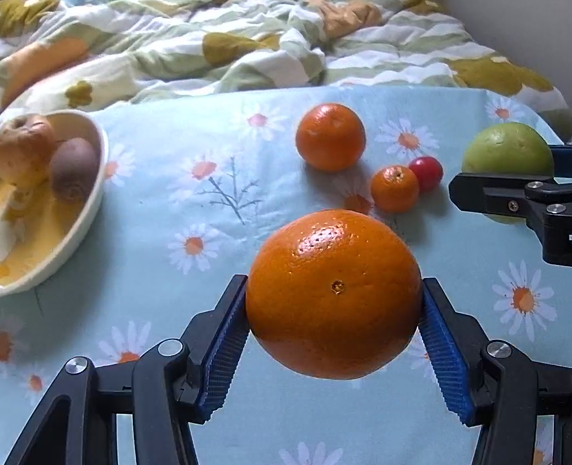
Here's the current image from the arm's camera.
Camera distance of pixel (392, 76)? Its depth is about 609 mm.
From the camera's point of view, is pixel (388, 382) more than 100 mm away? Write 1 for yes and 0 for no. 1
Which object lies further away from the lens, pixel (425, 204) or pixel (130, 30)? It would be pixel (130, 30).
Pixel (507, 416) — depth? Estimated at 50 mm.
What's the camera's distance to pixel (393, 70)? Roughly 639 mm from the viewpoint.
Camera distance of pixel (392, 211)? Estimated at 250 mm.
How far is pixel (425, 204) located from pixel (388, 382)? Around 147 mm, point to point.
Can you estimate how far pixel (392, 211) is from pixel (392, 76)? Somewhere around 485 mm.
